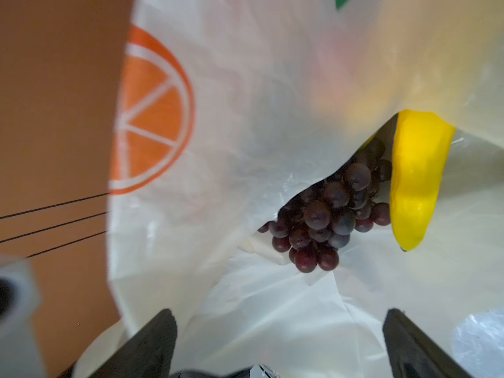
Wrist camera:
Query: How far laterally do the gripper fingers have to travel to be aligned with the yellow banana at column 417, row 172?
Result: 75 mm right
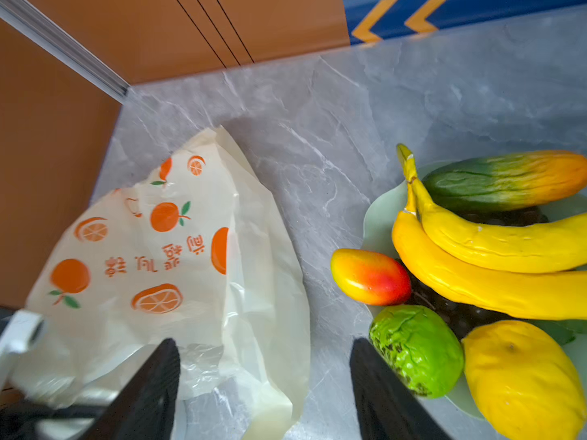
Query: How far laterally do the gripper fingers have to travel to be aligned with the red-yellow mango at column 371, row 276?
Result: 99 mm right
